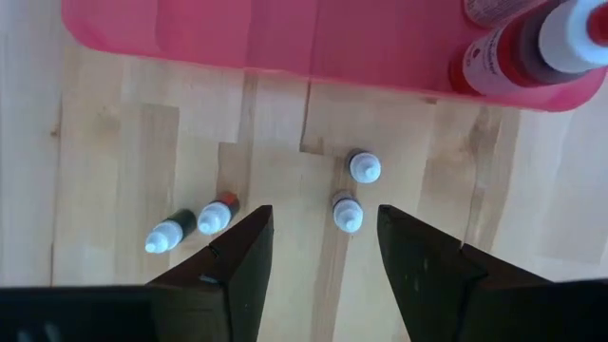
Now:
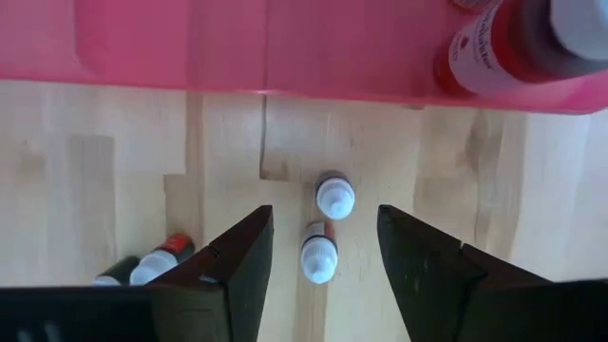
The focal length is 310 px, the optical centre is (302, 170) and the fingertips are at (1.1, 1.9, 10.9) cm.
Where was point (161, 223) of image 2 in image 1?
[213, 182]
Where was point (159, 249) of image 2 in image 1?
[215, 201]
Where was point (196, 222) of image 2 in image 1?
[243, 183]
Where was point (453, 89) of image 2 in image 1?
[462, 88]
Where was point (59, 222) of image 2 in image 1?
[126, 176]
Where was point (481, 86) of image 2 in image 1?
[486, 88]
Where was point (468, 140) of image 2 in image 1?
[472, 131]
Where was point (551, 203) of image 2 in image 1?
[533, 188]
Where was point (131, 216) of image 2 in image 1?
[188, 174]
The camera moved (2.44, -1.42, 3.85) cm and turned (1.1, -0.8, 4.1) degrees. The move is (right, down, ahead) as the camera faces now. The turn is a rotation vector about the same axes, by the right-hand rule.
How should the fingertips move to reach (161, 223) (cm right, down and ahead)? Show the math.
In image 1: (213, 182)
Lens distortion: small
With the camera's turn undone = (213, 182) rotated by (-1.1, 0.8, -4.1) degrees = (219, 194)
Disparity in x = 219 − 161 = 58 px
Pixels from centre = 219 − 302 = -83 px
Depth = (focal length × move right − pixels from centre × move ahead) / disparity = (310 × 2.44 − (-83) × 3.85) / 58 = (756.4 − (-319.55)) / 58 = 1075.95 / 58 = 18.6 cm
Right of the camera = (x − centre x) × depth / focal length = (161 − 302) × 18.6 / 310 = -8.5 cm
Down from the camera = (y − centre y) × depth / focal length = (223 − 170) × 18.6 / 310 = 3.2 cm
From the fingertips = (right, down, depth) − fingertips = (-8.5, 3.2, 18.6) − (1.1, 1.9, 10.9) = (-9.6, 1.3, 7.7) cm
Between the fingers? no
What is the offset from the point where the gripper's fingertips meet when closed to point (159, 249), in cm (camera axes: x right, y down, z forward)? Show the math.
In image 1: (215, 201)
Lens distortion: small
With the camera's turn undone = (215, 201) rotated by (-1.1, 0.8, -4.1) degrees = (222, 213)
Disparity in x = 222 − 159 = 63 px
Pixels from centre = 222 − 302 = -80 px
Depth = (focal length × move right − pixels from centre × move ahead) / disparity = (310 × 2.44 − (-80) × 3.85) / 63 = (756.4 − (-308)) / 63 = 1064.4 / 63 = 16.9 cm
Right of the camera = (x − centre x) × depth / focal length = (159 − 302) × 16.9 / 310 = -7.8 cm
Down from the camera = (y − centre y) × depth / focal length = (249 − 170) × 16.9 / 310 = 4.3 cm
From the fingertips = (right, down, depth) − fingertips = (-7.8, 4.3, 16.9) − (1.1, 1.9, 10.9) = (-8.9, 2.4, 6.0) cm
Between the fingers? no
